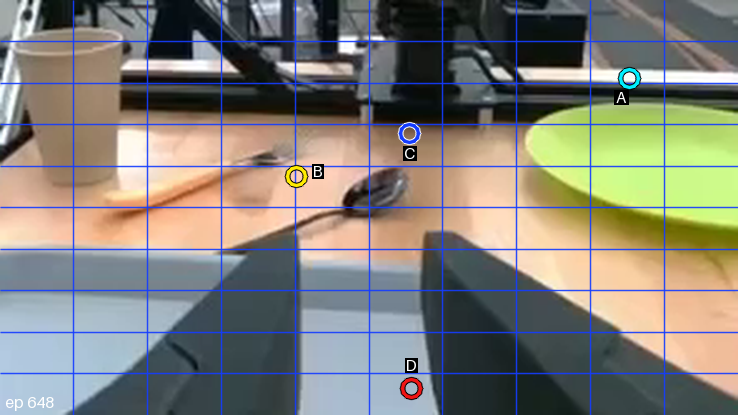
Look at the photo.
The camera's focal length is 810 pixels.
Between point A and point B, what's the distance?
16 in
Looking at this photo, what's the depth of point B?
25 in
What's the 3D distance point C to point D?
15 in
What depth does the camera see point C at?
29 in
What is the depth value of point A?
33 in
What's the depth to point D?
15 in
